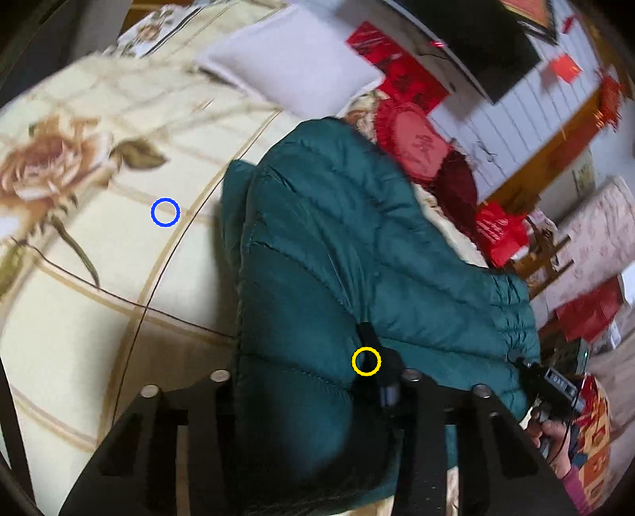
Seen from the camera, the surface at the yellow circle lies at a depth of 4 inches.
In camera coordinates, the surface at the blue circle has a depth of 7 inches.
